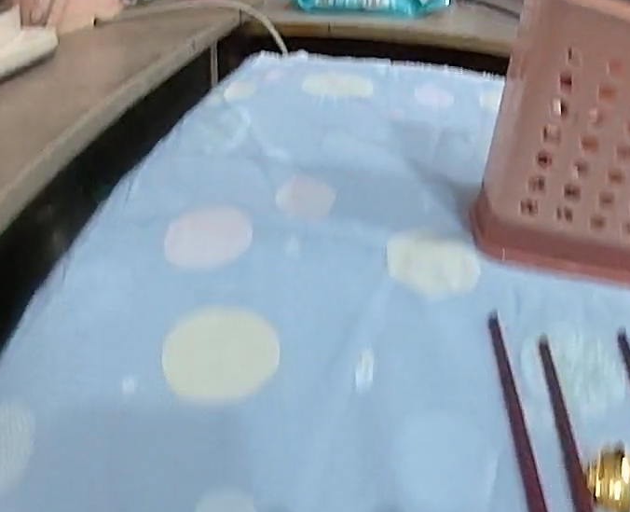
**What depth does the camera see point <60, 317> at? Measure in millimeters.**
272 millimeters

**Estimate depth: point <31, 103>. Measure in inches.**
16.2 inches

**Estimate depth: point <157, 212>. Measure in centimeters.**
33.7 centimeters

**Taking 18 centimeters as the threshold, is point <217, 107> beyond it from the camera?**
Yes

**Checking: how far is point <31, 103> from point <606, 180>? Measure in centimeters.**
41.2 centimeters

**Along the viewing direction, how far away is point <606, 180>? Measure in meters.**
0.259 meters

